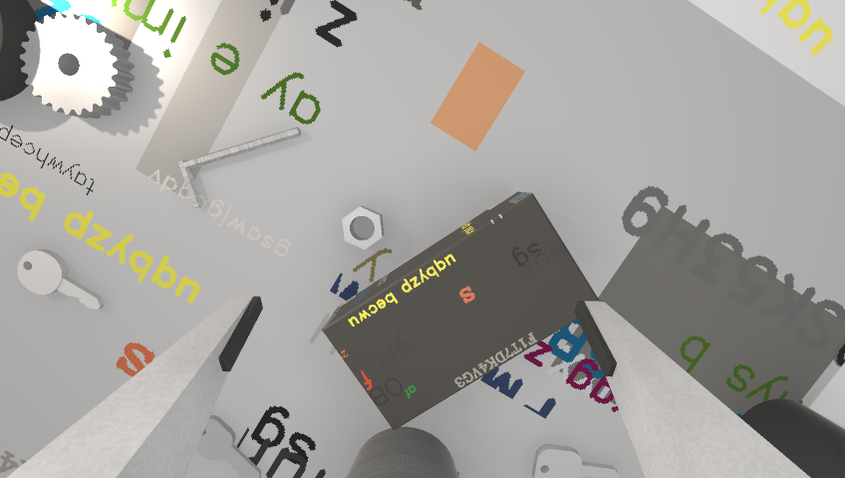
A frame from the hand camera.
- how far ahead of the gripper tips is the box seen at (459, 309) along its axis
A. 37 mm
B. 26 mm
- A
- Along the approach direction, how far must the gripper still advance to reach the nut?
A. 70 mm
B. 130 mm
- A
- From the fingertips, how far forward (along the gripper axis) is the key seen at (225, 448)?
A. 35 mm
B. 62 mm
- A
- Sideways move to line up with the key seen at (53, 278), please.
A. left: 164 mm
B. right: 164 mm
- A
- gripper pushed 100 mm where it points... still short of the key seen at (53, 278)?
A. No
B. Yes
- A
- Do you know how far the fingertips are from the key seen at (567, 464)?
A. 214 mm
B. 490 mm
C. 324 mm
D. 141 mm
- D
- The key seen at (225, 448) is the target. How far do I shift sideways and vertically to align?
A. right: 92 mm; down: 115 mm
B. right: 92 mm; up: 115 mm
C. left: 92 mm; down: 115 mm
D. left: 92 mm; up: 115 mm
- C
